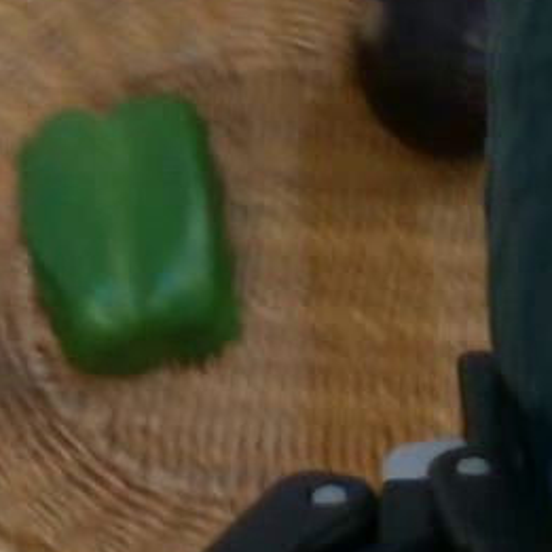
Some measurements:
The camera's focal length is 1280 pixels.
> Which half of the frame is the worse place to drop a tool that must not touch the onion, left or right?
a: left
b: right
b
> If a robot mixed up left and right and fetched what it thought was the left one of the green pepper at (127, 229) and the onion in this image, which would it bring, the green pepper at (127, 229) or the onion?
a: the green pepper
b: the onion
b
> Moving the green pepper at (127, 229) the greatest distance sideways to touch a side border, which border, right or left, would it touch?
a: left
b: right
b
